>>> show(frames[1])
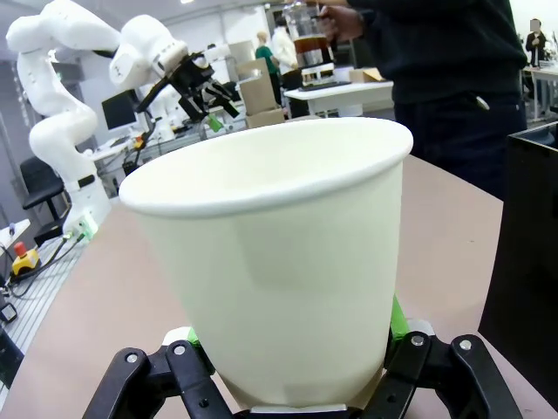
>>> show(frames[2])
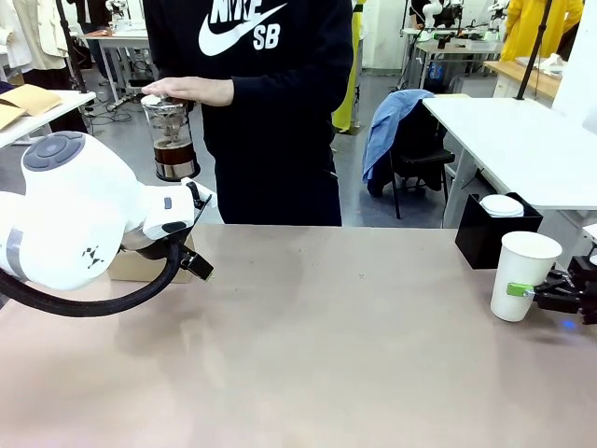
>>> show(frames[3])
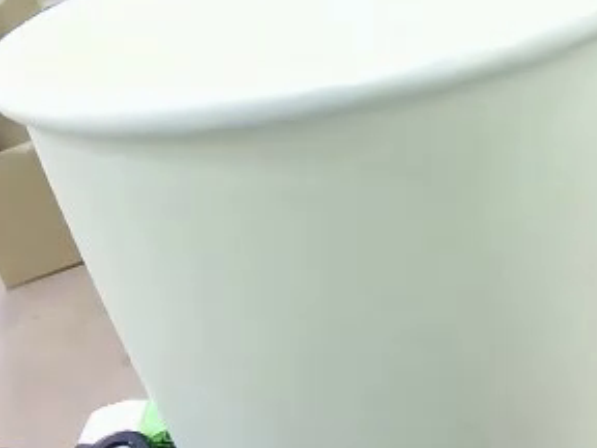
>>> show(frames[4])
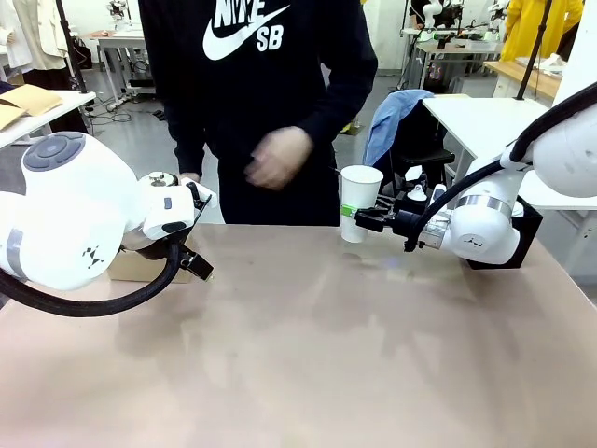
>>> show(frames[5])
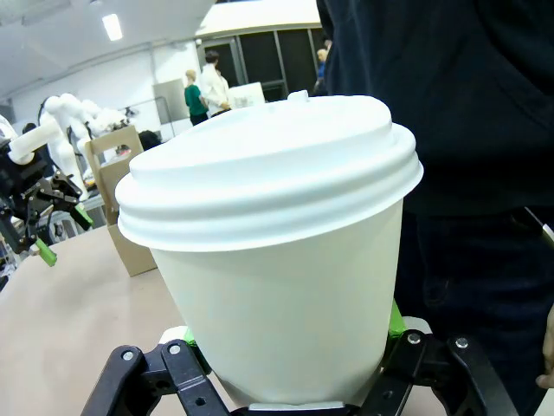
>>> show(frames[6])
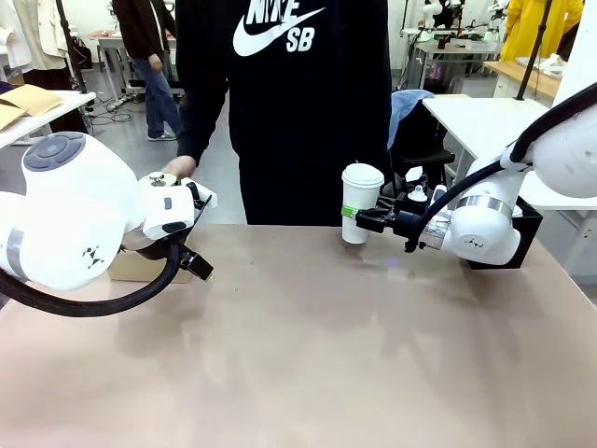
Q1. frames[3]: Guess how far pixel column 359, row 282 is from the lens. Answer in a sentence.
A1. The camera is 6.7 centimetres from pixel column 359, row 282.

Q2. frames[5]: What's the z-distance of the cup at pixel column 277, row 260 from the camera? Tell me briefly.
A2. Roughly 6.6 centimetres from the viewpoint.

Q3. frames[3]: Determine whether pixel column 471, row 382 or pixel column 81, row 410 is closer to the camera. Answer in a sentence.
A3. I'd say pixel column 471, row 382.

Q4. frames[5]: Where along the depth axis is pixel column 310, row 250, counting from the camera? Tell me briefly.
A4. Depth: 6.6 centimetres.

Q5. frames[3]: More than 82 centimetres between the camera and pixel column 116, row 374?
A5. No.

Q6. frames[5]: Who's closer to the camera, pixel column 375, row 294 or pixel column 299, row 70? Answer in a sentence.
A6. That's pixel column 375, row 294.

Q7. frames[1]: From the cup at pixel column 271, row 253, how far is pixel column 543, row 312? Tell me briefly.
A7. Around 16.1 centimetres, point to point.

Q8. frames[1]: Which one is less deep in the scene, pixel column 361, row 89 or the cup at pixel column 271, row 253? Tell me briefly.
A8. The cup at pixel column 271, row 253, I think.

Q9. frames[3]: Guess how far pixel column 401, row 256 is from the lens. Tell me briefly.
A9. Somewhere near 6.5 centimetres.

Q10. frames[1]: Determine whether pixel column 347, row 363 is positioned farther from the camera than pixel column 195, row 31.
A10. No.

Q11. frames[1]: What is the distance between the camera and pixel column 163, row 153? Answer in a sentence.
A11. The camera is 232.2 centimetres from pixel column 163, row 153.

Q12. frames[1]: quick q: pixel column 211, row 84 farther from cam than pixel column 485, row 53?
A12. Yes.

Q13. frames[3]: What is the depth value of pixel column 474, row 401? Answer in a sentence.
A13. It's about 7.7 centimetres away.

